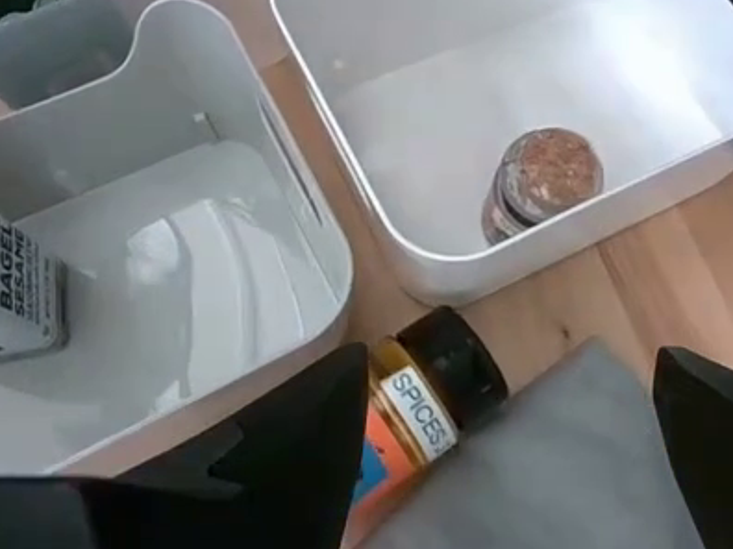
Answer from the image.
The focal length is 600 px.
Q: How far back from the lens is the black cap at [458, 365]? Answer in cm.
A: About 20.9 centimeters
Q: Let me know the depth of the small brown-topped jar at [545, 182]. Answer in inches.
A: About 8.5 inches
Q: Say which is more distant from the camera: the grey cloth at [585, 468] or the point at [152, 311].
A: The point at [152, 311]
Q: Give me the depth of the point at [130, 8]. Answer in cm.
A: About 22.9 centimeters
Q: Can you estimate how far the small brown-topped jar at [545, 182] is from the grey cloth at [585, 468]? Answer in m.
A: About 0.109 meters
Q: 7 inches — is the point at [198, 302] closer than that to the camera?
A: No
